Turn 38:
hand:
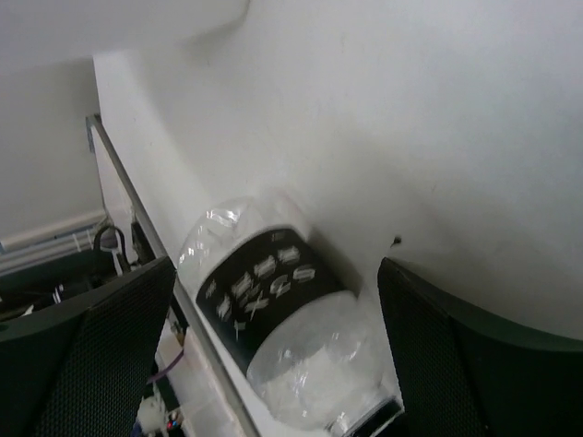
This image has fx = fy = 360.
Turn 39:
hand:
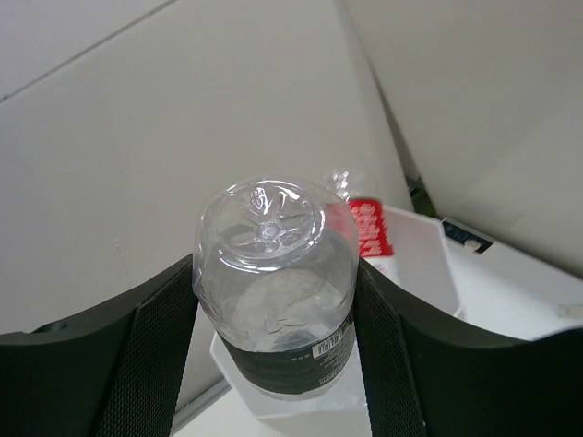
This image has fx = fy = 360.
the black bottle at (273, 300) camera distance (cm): 11.4
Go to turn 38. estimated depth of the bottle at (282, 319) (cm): 13.8
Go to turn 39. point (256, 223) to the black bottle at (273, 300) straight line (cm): 2.8
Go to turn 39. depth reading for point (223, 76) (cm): 51.4
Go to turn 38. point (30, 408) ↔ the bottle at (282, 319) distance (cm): 8.4
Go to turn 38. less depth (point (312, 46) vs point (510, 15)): point (510, 15)
